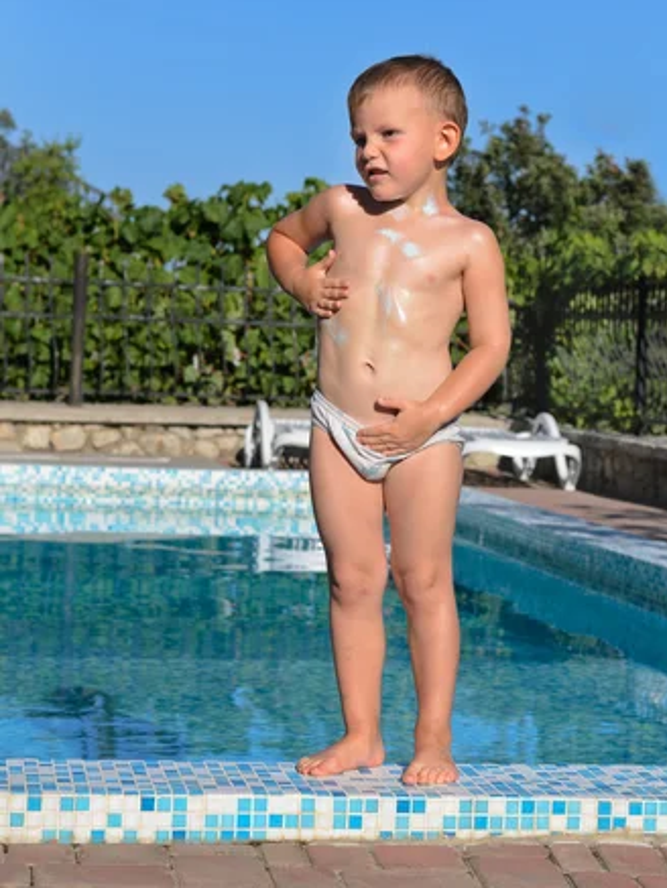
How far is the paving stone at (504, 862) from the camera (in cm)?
329.5
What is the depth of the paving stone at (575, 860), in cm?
331.8
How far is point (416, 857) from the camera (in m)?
3.289
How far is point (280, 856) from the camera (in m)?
3.258
